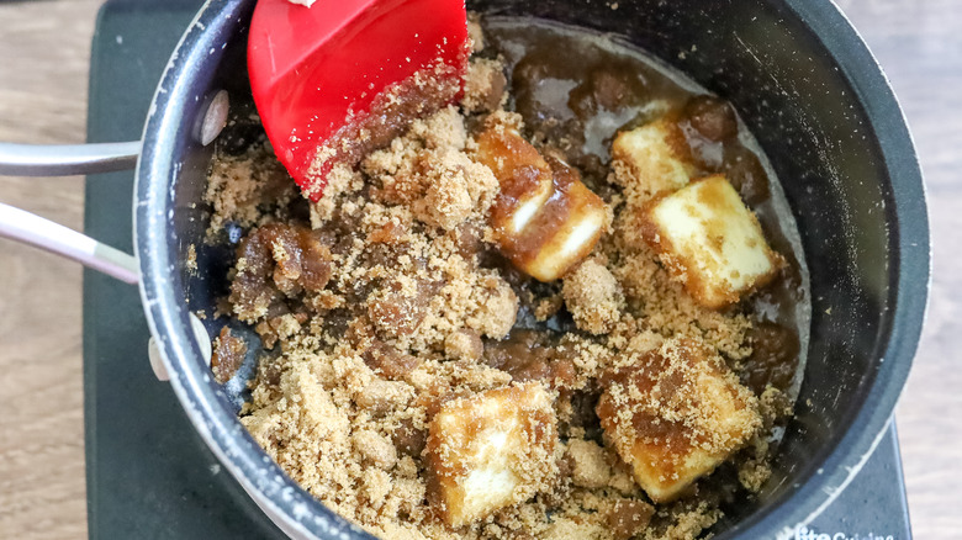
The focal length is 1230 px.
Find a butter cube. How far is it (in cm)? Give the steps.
Location: (676, 416)
Edges: (622, 458), (733, 374)
Apparent size = sqrt((733 - 622)^2 + (458 - 374)^2) = 139 px
Physical size ≈ 2.9 cm
Distance from the camera = focal length * physical size / apparent size = 1230 * 2.9 / 139 = 25.7 cm
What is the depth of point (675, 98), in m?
0.288
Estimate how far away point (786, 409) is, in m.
0.265
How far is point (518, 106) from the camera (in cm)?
28.4
